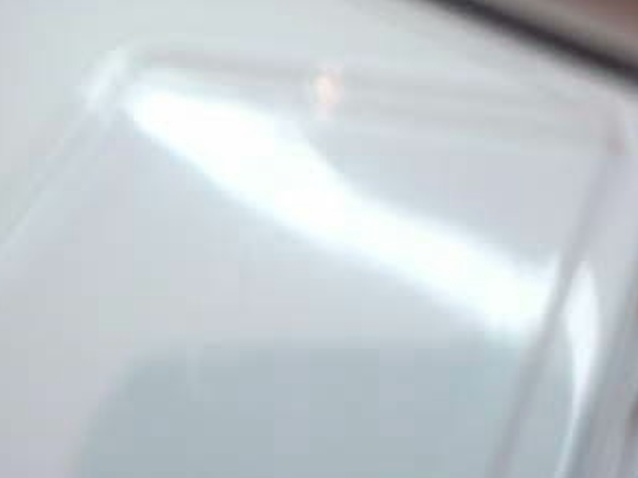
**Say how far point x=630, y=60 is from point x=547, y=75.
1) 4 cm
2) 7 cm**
1

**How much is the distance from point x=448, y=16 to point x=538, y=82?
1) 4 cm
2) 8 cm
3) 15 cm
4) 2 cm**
2

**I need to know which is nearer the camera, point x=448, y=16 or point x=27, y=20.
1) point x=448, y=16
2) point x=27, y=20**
1

